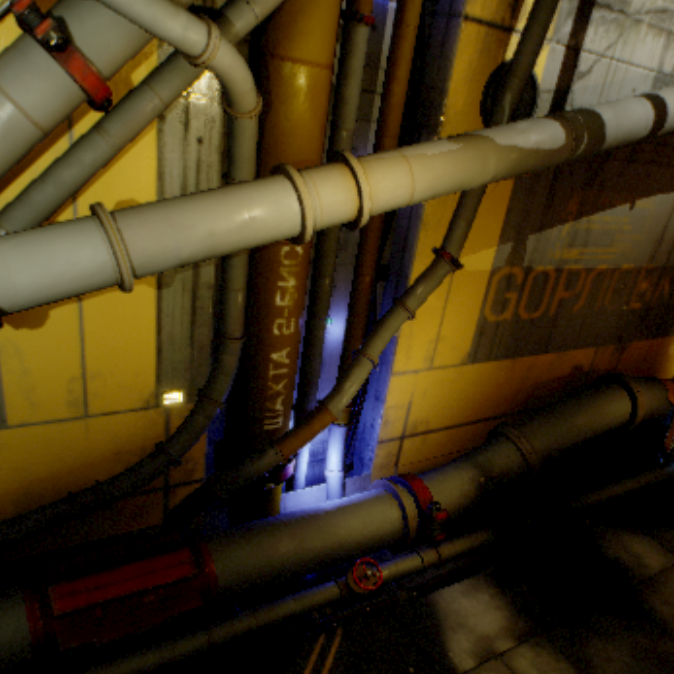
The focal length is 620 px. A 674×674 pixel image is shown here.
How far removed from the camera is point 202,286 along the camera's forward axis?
247 inches

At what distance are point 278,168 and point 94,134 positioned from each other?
1358 mm

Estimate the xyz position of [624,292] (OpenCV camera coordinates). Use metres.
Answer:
(4.76, -0.71, 9.99)

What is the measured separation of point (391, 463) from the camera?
28.8ft

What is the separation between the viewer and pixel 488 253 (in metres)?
8.05

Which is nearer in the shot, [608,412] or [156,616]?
[156,616]

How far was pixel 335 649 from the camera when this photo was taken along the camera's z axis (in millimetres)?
6263

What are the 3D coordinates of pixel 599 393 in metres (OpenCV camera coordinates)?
(4.02, 0.88, 9.11)

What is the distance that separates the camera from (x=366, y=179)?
5303 mm

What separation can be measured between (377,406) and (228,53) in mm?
4830

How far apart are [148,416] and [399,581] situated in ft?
11.4

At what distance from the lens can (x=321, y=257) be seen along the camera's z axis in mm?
6912

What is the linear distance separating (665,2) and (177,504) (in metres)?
8.46

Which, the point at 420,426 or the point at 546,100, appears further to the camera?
the point at 420,426

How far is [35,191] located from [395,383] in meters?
4.71

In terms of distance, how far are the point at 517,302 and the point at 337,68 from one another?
3993mm

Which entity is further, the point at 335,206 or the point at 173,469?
the point at 173,469

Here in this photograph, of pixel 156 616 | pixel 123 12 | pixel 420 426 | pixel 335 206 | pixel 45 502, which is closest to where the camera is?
pixel 123 12

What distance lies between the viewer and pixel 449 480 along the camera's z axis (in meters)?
7.93

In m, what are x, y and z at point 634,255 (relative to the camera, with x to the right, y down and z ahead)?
(4.76, -1.27, 9.70)

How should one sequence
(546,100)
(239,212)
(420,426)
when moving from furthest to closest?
(420,426), (546,100), (239,212)

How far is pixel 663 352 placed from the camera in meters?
11.5

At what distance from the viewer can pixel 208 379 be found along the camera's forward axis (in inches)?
258
